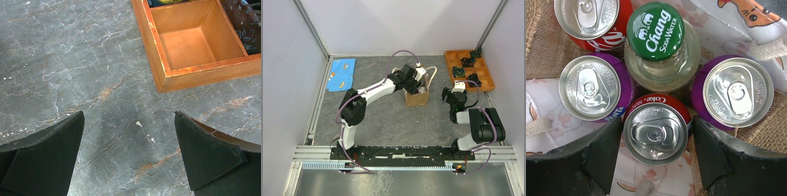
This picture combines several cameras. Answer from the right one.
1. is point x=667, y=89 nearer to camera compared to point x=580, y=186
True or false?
false
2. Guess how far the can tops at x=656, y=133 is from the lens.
11.8 centimeters
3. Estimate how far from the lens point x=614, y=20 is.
12.2 centimeters
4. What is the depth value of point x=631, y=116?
12.5 centimeters
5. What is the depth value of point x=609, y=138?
10.9 centimeters
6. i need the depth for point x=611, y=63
12.9 centimeters
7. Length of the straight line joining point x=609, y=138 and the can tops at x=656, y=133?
3.3 centimeters
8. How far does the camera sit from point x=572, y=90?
13.1 centimeters
